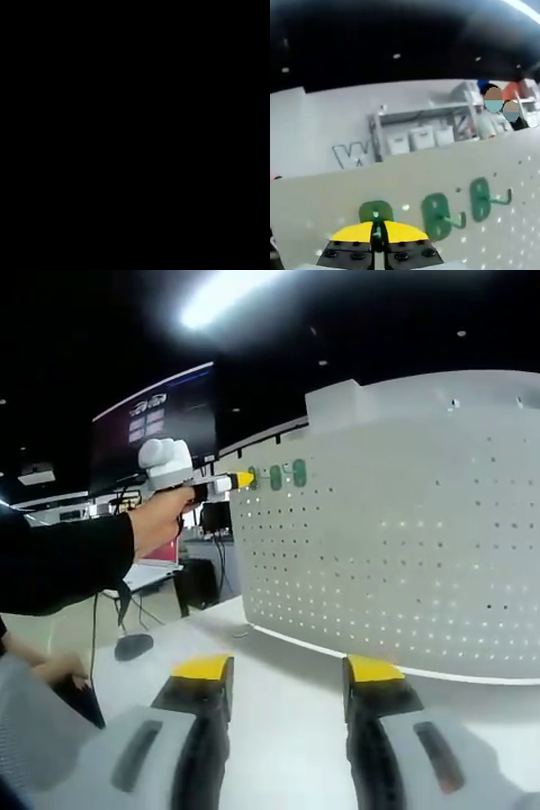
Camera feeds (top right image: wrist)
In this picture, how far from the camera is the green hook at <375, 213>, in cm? 11.6 centimetres or so.
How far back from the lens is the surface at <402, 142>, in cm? It's about 215.9 centimetres away.
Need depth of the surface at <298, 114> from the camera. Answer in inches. 88.8 inches, roughly.
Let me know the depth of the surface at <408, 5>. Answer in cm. The surface at <408, 5> sits about 166.0 centimetres away.
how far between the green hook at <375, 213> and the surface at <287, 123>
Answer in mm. Roughly 2662 millimetres.
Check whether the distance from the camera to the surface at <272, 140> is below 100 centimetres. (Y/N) N
